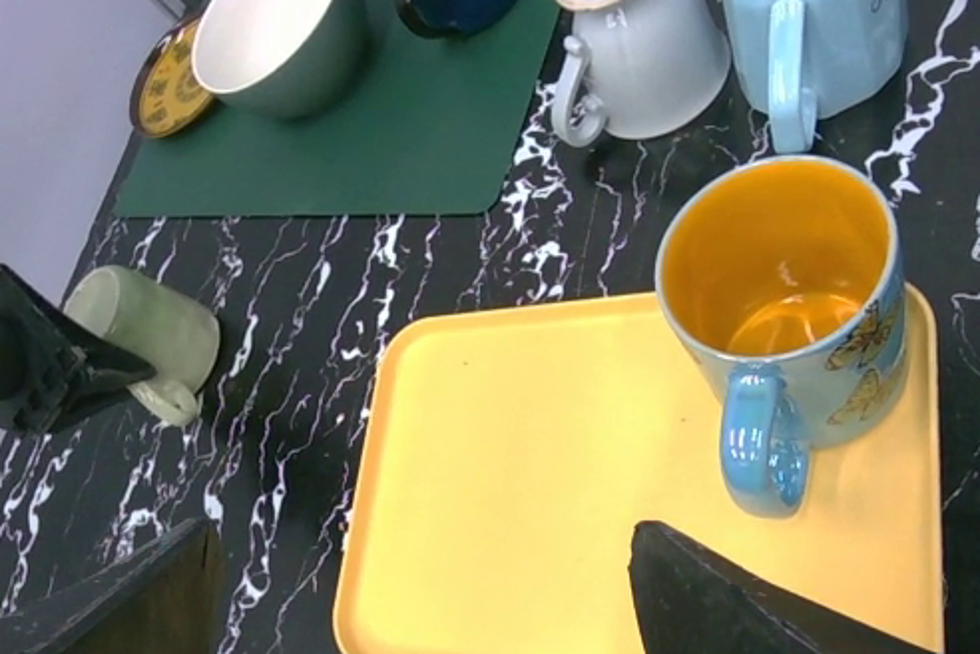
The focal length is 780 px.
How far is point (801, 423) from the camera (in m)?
0.325
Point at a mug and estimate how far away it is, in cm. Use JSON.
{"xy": [779, 288], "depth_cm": 37.1}
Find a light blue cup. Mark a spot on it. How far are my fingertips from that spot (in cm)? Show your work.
Where the fingertips would meet: at (422, 539), depth ~ 14.9 cm
Light blue cup: at (815, 18), depth ~ 36.0 cm
Ahead = object depth - fingertip depth = 36.0 - 14.9 = 21.1 cm
Right of the fingertips ~ 18.1 cm
Down from the fingertips ~ -21.5 cm
Distance = sqrt(ahead**2 + right**2 + down**2) = sqrt(21.1**2 + 18.1**2 + (-21.5)**2) = 35.1 cm
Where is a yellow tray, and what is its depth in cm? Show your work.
Position in the image: (532, 429)
Edges: (352, 515), (938, 500)
Apparent size = sqrt((938 - 352)**2 + (515 - 500)**2) = 586 px
Actual size ~ 30.6 cm
Depth = focal length * actual size / apparent size = 780 * 30.6 / 586 = 40.7 cm
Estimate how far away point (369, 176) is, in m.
0.589
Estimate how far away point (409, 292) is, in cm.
53.3
